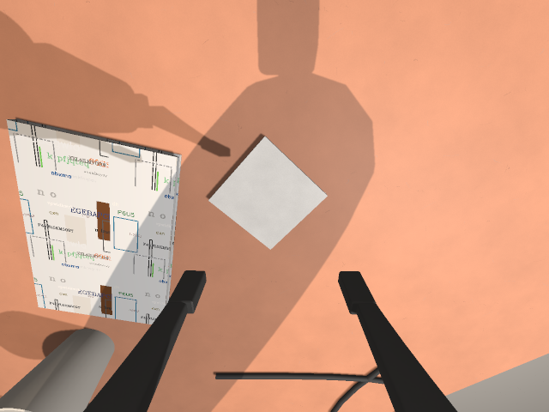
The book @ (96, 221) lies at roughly two hundred twenty-nine millimetres from the camera.
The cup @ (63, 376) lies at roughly two hundred thirty-nine millimetres from the camera.
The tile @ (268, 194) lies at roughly two hundred twenty-six millimetres from the camera.
